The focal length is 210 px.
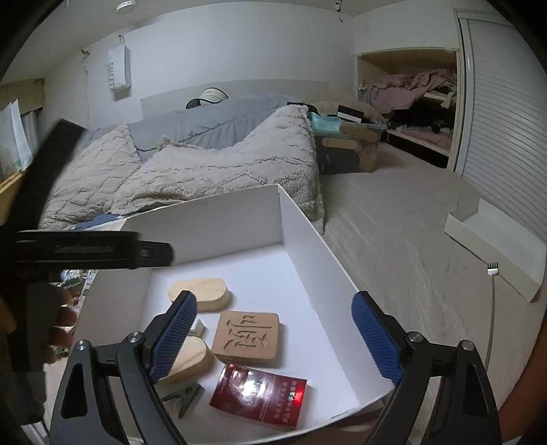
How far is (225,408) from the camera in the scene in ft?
0.489

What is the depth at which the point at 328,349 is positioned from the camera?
220 millimetres

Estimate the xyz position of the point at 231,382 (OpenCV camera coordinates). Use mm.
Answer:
(-45, 148, 173)

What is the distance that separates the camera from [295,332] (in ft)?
0.800

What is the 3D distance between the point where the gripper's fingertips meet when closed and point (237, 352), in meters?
0.126

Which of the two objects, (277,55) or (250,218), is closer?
(250,218)

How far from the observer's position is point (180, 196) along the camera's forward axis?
48.7cm

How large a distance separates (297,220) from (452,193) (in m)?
0.703

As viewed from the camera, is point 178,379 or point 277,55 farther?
point 277,55

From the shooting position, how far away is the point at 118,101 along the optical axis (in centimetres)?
80.1

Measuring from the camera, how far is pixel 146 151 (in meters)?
0.743

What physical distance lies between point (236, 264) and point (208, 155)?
0.441 metres

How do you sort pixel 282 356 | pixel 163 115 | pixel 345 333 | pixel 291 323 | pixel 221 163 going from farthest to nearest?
pixel 163 115
pixel 221 163
pixel 291 323
pixel 282 356
pixel 345 333

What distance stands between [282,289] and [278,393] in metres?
0.158

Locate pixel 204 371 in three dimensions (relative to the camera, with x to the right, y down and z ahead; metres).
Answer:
(-0.083, 0.159, 0.201)

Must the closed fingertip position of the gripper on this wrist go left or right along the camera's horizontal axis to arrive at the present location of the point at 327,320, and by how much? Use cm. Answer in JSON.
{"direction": "right", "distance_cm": 5.9}

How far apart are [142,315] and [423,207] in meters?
0.704

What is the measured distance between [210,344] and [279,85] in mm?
1311

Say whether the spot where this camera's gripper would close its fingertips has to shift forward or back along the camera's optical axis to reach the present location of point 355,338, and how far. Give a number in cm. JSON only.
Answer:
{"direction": "forward", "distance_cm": 3.1}

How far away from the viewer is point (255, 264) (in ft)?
1.137

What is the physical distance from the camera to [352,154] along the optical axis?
68.0 centimetres

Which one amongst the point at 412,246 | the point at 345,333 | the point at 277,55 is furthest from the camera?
the point at 277,55

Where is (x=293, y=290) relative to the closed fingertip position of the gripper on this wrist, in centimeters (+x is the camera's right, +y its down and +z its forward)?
(2.5, 4.2, 17.1)

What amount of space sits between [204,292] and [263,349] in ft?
0.387

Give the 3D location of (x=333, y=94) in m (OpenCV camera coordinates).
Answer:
(0.372, -0.906, 1.105)

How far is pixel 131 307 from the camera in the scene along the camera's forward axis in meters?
0.241

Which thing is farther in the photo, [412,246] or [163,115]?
[163,115]
